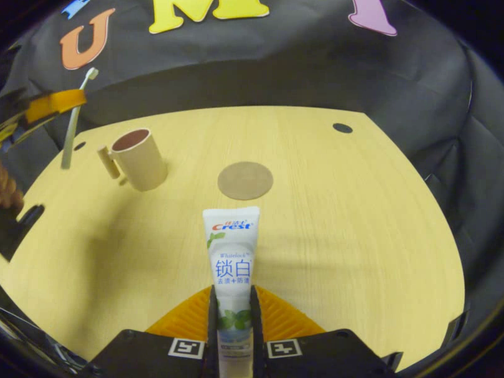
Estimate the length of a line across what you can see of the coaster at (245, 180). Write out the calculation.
Real span ≈ 8.7 cm
Opposite edges: (217, 180), (273, 180)
Span in the image = 273 - 217 = 56 px
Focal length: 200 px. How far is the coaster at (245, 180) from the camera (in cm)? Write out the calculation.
Depth = focal length × real span / span in the image = 200 × 8.7 / 56 = 31.1 cm
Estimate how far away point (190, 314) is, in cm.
9.7
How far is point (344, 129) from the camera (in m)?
0.406
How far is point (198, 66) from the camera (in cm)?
41.9
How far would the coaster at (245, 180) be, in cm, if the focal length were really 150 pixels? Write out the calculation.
Depth = focal length × real span / span in the image = 150 × 8.7 / 56 = 23.3 cm
